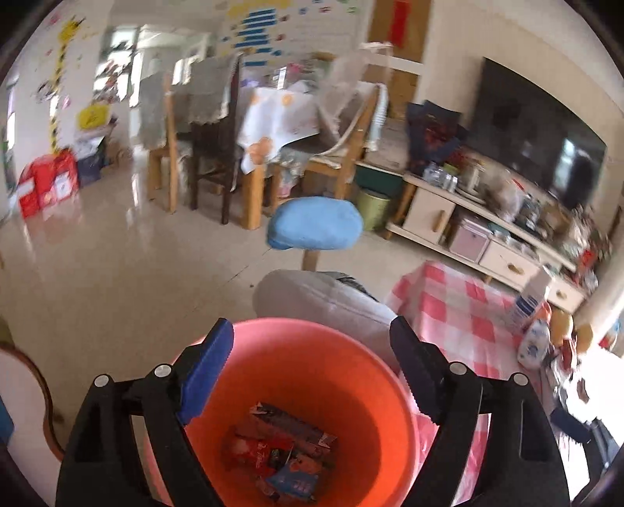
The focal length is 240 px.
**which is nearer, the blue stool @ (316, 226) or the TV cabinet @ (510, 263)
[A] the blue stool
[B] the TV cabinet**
A

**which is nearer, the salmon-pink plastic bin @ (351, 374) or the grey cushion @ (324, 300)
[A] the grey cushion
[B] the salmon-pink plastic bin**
B

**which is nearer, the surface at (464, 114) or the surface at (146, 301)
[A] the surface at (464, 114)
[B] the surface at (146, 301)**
B

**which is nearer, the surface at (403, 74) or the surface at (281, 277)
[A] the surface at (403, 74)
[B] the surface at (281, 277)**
B

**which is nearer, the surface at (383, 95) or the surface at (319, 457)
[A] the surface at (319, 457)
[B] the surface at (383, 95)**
A

